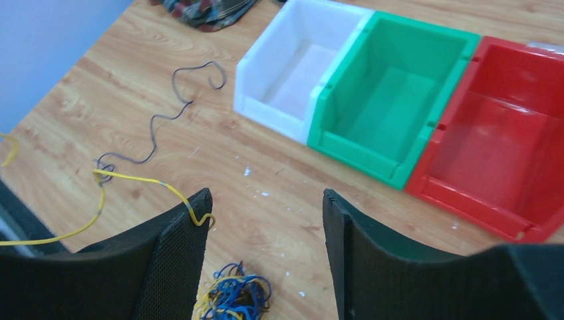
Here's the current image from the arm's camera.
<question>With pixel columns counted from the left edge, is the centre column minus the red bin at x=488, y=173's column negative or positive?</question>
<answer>Negative.</answer>
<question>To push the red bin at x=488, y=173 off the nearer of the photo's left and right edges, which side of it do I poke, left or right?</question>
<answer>Left.</answer>
